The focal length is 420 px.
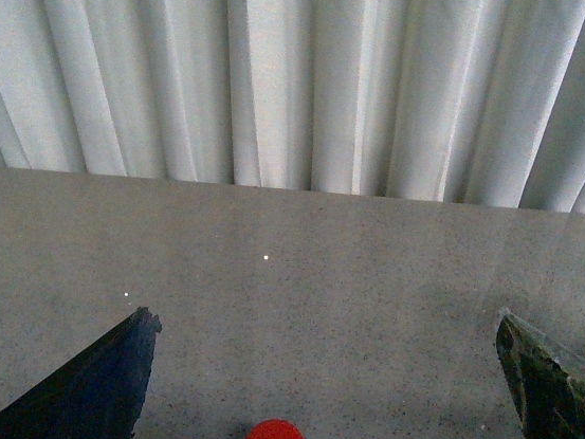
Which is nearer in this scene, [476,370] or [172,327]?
[476,370]

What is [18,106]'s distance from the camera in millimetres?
692

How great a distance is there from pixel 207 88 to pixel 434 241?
1.356 ft

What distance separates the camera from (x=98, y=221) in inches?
24.41

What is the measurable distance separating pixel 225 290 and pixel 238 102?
310mm

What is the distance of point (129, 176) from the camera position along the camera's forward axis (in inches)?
30.32

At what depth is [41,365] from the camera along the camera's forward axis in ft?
1.23

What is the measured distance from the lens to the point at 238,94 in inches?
25.30

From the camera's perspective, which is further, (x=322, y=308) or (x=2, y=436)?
(x=322, y=308)

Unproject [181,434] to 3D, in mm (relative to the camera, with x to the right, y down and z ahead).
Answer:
(-87, 168, 320)

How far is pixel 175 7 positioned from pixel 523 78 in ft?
1.58

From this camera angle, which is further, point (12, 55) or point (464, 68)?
point (12, 55)

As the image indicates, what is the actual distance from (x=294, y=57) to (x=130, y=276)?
38.8 cm

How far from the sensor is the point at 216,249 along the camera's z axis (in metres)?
0.56

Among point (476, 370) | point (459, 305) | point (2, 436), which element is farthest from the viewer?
point (459, 305)

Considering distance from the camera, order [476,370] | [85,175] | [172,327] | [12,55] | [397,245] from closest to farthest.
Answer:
[476,370] → [172,327] → [397,245] → [12,55] → [85,175]

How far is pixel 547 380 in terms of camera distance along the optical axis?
8.1cm

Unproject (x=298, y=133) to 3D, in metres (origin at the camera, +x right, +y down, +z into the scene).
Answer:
(0.010, -0.140, 0.697)

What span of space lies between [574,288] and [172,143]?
608mm

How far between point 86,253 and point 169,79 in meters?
0.28

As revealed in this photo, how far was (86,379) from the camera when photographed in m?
0.07

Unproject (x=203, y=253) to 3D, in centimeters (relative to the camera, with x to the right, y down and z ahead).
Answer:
(-11.6, 4.4, 54.9)

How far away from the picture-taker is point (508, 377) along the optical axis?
9.3 cm
